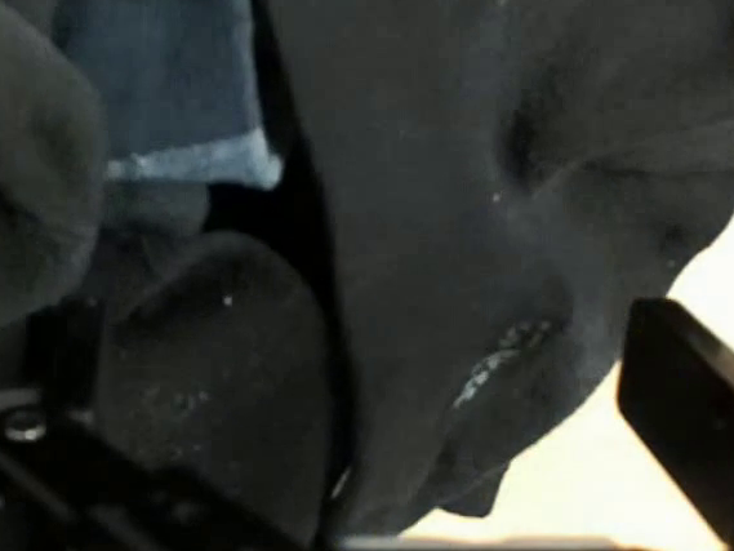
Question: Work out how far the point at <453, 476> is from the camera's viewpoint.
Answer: Around 0.181 meters

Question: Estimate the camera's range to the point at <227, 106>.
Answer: Around 0.134 meters

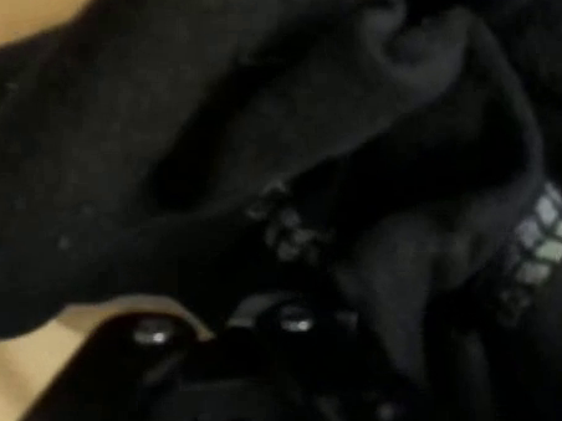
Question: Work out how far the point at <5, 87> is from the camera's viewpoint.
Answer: Around 0.145 meters

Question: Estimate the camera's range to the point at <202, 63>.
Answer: Around 0.125 meters

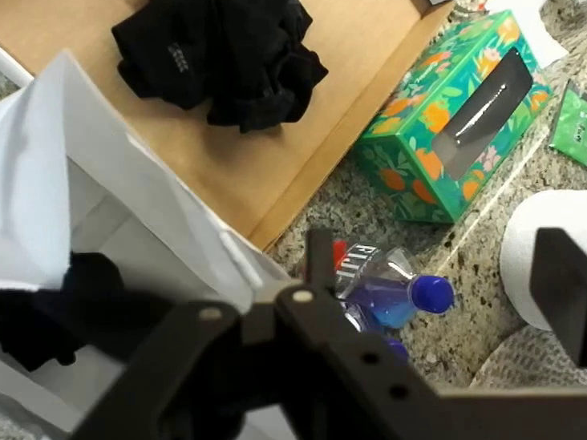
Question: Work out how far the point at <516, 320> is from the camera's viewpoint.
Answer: Around 0.615 meters

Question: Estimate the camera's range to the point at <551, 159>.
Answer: Around 0.637 meters

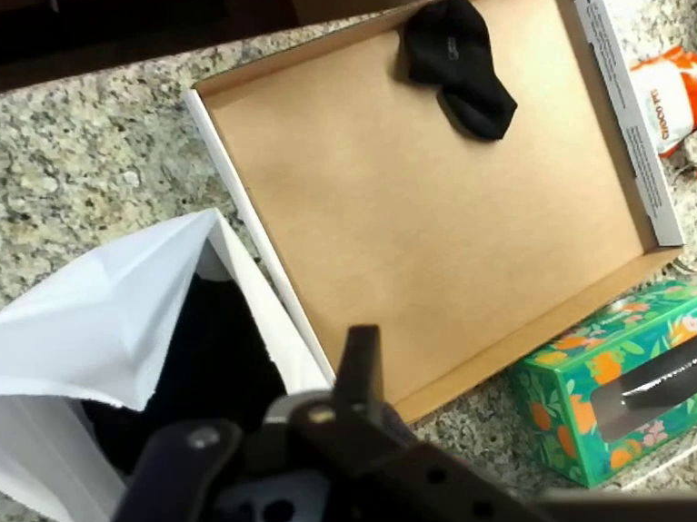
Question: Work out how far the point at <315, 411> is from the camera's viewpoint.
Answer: Around 0.117 meters

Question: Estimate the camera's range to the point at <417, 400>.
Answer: Around 0.603 meters

